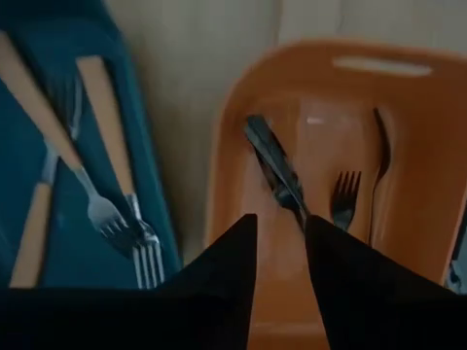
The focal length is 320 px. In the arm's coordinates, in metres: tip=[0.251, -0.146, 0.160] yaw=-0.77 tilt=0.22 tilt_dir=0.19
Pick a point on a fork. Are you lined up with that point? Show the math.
Fork: pixel (343, 200)
Going straight down, the gripper lands at: (245, 166)
Error right in the image ~ 0.092 m
Error up in the image ~ -0.035 m
Image right, in the arm's axes = (cos(yaw), sin(yaw)) = (cos(-0.77), sin(-0.77)) = (0.718, -0.696)
Image up, in the arm's axes = (-sin(yaw), cos(yaw)) = (0.696, 0.718)
Move = error right * image right + error up * image up = 0.092 * (0.718, -0.696) + (-0.035) * (0.696, 0.718) = (0.042, -0.089) m
New position = tip + move = (0.251, -0.146) + (0.042, -0.089) = (0.293, -0.235) m
Distance to move = sqrt(0.042**2 + (-0.089)**2) = 0.098 m
Lined up (within 0.02 m)? 0.098 >= 0.02, so no
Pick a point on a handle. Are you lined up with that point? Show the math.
Handle: pixel (10, 68)
Going straight down, the gripper lands at: (245, 166)
Error right in the image ~ -0.176 m
Error up in the image ~ 0.078 m
Image right, in the arm's axes = (cos(yaw), sin(yaw)) = (cos(-0.77), sin(-0.77)) = (0.718, -0.696)
Image up, in the arm's axes = (-sin(yaw), cos(yaw)) = (0.696, 0.718)
Move = error right * image right + error up * image up = -0.176 * (0.718, -0.696) + 0.078 * (0.696, 0.718) = (-0.072, 0.178) m
New position = tip + move = (0.251, -0.146) + (-0.072, 0.178) = (0.179, 0.032) m
Distance to move = sqrt((-0.072)**2 + 0.178**2) = 0.192 m
Lined up (within 0.02 m)? 0.192 >= 0.02, so no
